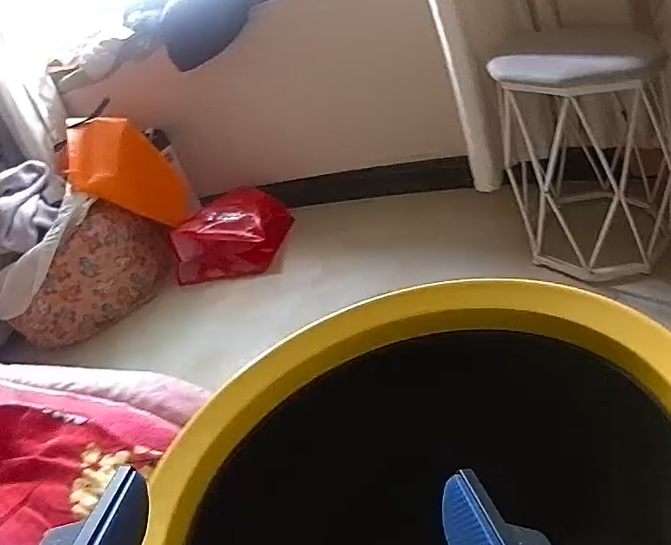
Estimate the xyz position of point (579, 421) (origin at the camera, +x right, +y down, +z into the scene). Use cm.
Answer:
(13.2, 7.5, 25.7)

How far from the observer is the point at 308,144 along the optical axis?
1.579 m

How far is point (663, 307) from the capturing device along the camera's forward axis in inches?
34.87

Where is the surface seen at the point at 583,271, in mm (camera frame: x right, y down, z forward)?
(508, -15, 1015)

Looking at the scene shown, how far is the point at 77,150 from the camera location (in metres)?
1.403

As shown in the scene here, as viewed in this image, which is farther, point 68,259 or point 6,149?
point 6,149

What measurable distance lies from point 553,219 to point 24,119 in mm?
1720

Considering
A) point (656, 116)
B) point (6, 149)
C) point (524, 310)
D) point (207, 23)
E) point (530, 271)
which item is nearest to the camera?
point (524, 310)

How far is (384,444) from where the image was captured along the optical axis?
1.009 ft

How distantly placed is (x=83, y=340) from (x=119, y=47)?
3.153ft

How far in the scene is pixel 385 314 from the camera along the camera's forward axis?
301 mm

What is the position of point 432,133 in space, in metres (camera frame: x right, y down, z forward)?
(0.268, -0.384, 1.420)

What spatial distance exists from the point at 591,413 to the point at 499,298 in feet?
0.257

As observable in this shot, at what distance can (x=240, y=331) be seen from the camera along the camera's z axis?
1.294m

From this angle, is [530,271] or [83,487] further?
[530,271]

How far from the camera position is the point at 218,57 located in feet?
4.786

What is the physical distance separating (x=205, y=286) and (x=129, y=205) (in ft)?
1.111

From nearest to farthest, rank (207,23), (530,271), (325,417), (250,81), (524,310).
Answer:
(524,310), (325,417), (530,271), (207,23), (250,81)

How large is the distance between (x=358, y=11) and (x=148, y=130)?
835 mm

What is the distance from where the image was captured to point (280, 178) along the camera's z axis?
1.686m

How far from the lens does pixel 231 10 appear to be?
50.80 inches

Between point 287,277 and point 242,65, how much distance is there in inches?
24.95

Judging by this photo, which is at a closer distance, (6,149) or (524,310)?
(524,310)
